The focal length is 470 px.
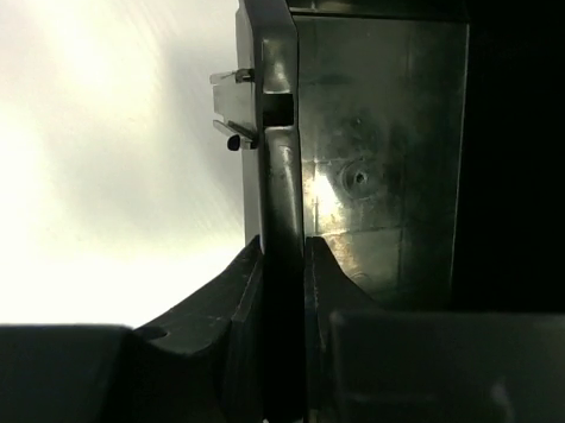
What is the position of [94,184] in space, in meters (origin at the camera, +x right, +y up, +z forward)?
(-0.106, 0.015, 0.267)

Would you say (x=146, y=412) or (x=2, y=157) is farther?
(x=2, y=157)

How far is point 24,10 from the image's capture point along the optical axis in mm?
243

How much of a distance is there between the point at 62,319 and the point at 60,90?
0.419 feet

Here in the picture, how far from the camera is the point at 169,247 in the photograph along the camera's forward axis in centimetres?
28.5

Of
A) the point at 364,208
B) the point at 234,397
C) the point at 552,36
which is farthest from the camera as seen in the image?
the point at 364,208

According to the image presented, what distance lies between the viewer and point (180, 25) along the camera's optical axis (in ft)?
0.880

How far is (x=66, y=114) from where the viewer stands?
0.842 ft

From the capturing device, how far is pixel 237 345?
3.36 inches

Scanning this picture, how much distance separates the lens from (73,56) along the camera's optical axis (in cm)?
25.3

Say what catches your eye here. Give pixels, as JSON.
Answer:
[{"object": "tray", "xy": [397, 141]}]

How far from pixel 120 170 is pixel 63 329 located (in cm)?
24.9

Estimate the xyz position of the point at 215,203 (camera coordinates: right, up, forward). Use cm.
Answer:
(-4.1, 0.5, 29.1)

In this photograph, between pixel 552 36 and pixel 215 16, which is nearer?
pixel 552 36

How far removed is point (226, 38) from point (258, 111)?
0.187 meters

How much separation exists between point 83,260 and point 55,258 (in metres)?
0.015

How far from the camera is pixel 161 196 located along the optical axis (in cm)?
27.9

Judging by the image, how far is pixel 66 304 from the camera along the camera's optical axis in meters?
0.271
